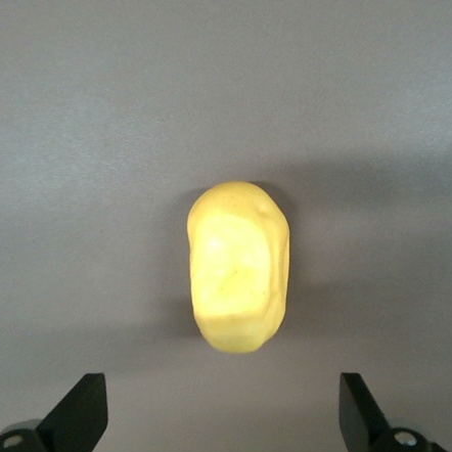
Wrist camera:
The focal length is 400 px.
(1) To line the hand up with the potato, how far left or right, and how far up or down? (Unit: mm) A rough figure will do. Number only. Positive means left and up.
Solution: [-4, 50]
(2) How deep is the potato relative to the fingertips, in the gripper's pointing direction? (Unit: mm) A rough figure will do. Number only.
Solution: 45
